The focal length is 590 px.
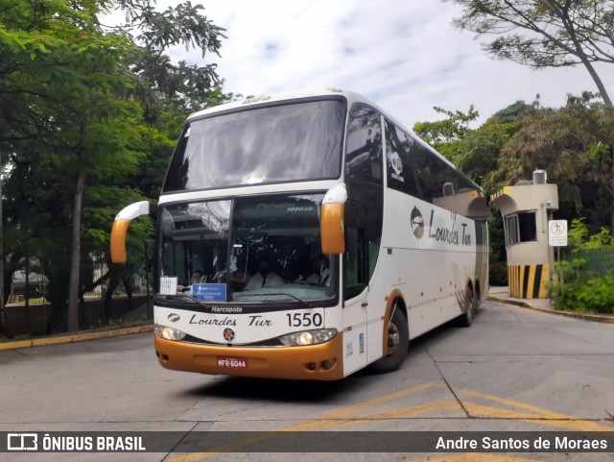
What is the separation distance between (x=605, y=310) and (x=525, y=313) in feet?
7.41

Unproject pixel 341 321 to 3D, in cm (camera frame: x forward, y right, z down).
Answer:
(655, 38, 100)

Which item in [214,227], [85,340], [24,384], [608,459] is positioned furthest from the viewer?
[85,340]

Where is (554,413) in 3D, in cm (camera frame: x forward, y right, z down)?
(614, 258, 190)

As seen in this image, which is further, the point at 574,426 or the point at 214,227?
the point at 214,227

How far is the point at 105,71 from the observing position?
1277cm

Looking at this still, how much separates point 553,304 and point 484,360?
398 inches

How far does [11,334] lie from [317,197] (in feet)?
37.1

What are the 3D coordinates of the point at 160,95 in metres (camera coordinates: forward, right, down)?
(22.77, -5.64, -5.22)

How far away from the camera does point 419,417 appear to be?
605 centimetres

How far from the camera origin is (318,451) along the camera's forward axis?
16.5ft

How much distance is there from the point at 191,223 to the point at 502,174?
26116mm

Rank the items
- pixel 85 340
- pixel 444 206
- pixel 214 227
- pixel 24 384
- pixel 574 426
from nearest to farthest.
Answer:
1. pixel 574 426
2. pixel 214 227
3. pixel 24 384
4. pixel 444 206
5. pixel 85 340

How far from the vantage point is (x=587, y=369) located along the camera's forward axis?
8.41 metres

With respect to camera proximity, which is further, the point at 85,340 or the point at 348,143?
the point at 85,340

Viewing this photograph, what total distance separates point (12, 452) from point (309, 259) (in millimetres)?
3431

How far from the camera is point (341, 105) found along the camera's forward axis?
7230 millimetres

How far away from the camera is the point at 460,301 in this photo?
13.5m

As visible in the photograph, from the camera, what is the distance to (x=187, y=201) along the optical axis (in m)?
7.19

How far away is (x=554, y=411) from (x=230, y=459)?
3.48 metres

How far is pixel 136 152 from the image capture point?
15.6 metres

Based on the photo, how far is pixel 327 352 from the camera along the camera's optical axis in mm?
6406

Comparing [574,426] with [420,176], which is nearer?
[574,426]
